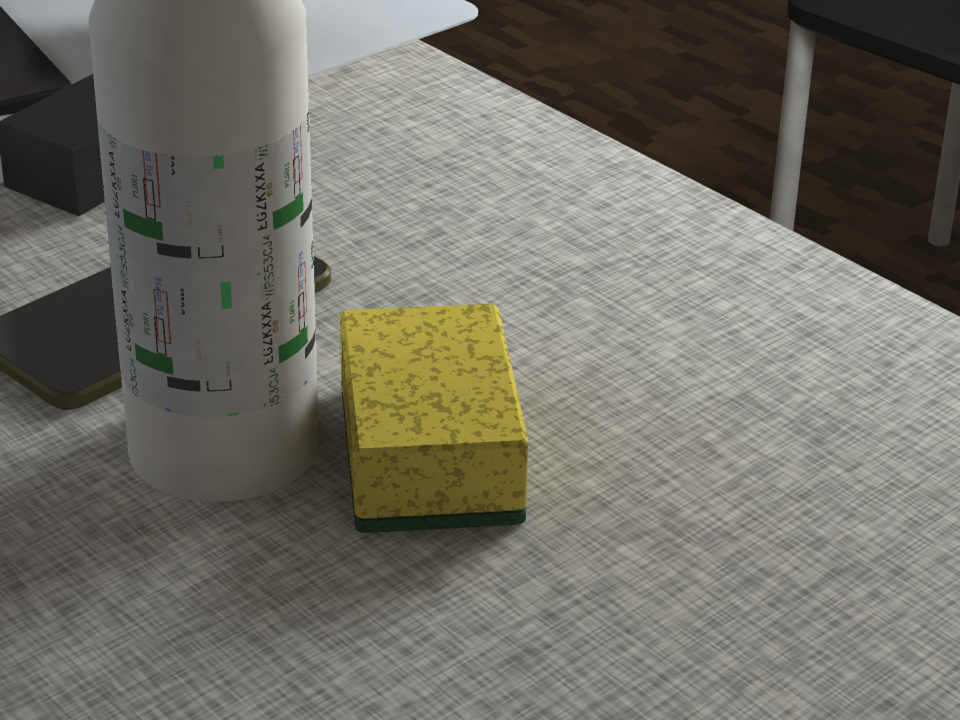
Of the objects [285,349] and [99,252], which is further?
[99,252]

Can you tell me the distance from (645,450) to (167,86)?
9.91 inches

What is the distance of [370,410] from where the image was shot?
792 millimetres

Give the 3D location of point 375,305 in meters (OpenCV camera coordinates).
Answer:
(-0.046, -0.024, 0.929)

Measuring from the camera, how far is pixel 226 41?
0.706 meters

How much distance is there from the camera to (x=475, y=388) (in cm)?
80.6

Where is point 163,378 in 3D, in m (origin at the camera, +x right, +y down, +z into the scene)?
(-0.118, 0.007, 0.780)

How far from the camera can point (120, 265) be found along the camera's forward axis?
0.767m

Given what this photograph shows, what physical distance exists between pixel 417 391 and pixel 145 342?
10.5 centimetres

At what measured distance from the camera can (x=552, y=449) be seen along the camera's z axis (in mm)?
840

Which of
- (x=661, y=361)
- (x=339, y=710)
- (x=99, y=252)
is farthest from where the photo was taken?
(x=99, y=252)

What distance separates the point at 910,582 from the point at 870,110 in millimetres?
2350

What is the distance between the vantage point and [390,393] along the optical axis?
0.802 m

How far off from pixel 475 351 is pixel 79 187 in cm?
25.2

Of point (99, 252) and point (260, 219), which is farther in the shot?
point (99, 252)

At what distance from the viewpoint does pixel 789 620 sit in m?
0.755

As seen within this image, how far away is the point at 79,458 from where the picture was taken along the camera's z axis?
0.829 meters

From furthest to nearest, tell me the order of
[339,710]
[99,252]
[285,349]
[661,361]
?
1. [99,252]
2. [661,361]
3. [285,349]
4. [339,710]

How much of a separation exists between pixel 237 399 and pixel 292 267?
0.181ft

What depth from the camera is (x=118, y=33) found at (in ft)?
2.332

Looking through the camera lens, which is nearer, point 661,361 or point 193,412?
point 193,412

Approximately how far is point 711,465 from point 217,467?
0.641ft

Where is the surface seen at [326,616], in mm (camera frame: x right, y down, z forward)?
(-55, 92, 752)
